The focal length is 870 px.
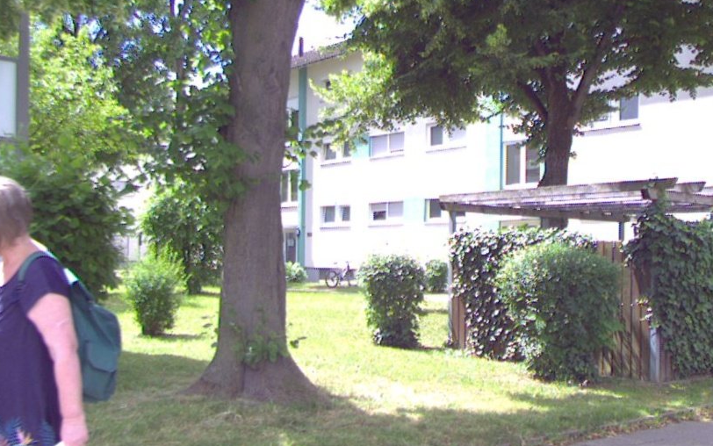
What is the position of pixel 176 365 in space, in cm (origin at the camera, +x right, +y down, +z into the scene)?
(-197, 152, 958)

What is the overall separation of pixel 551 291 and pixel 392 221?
24565mm

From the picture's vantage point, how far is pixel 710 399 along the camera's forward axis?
341 inches

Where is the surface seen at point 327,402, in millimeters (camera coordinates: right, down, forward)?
(-239, 1444, 7194)

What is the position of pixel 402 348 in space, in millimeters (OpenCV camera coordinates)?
(686, 1757, 12481)

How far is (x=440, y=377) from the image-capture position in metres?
9.62

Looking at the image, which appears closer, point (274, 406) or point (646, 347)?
point (274, 406)

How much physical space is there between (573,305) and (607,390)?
0.99 m

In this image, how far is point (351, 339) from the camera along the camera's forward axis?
536 inches

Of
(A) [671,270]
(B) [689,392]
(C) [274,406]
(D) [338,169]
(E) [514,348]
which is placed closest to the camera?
(C) [274,406]

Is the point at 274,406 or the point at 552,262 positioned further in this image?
the point at 552,262

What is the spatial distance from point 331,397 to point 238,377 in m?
0.87

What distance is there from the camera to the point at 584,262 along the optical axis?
31.5 feet

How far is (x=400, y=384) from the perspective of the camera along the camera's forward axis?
29.6 feet

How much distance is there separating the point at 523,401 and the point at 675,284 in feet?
10.1

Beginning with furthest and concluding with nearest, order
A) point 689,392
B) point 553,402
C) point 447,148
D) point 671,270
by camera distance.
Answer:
point 447,148 → point 671,270 → point 689,392 → point 553,402

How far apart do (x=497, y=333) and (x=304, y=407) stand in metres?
5.45

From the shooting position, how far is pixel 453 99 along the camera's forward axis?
21.7m

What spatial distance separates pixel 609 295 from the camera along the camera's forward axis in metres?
9.65

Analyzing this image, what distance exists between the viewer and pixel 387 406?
748cm

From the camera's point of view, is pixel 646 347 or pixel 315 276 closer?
pixel 646 347

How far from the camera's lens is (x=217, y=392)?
23.5ft

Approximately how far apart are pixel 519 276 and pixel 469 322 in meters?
2.55
